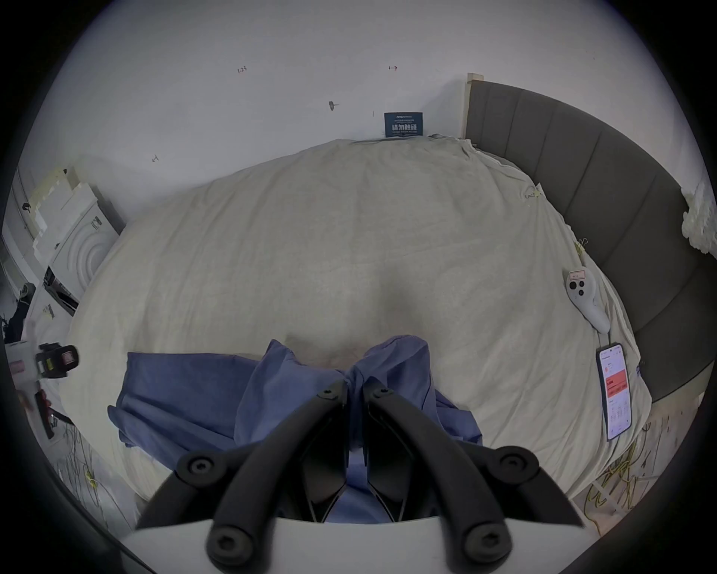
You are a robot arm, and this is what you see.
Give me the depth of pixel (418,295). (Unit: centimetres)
29.7 centimetres
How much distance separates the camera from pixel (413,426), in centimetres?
6.1 centimetres
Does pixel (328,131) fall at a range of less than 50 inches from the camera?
yep
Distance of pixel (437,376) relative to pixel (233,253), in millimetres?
437 millimetres
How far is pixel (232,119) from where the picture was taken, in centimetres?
63.3 centimetres
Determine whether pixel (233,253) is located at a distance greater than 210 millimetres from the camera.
yep
